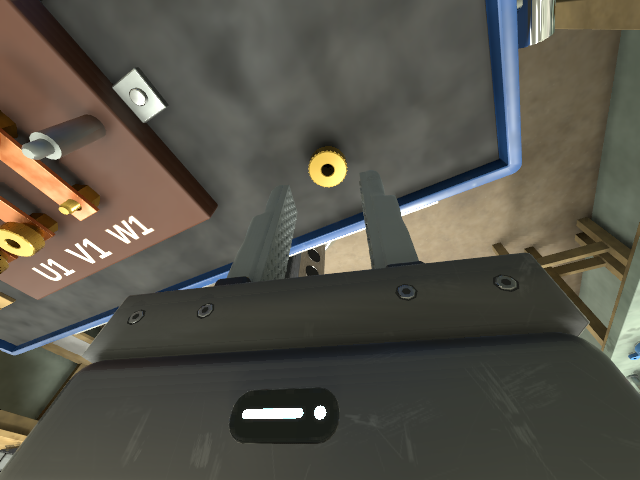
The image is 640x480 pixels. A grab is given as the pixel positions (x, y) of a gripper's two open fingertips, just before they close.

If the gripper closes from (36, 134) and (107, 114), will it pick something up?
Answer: Yes

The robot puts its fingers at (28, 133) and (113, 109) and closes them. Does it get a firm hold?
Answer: Yes

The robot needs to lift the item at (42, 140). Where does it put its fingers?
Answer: [[25, 126], [128, 143]]

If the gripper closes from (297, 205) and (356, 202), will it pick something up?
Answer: No

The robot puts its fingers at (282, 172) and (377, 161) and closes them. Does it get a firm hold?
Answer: Yes

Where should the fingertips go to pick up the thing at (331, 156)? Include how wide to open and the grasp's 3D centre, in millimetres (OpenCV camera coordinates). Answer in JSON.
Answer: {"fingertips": [[295, 160], [361, 163]], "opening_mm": 47, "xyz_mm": [6, -56, 184]}

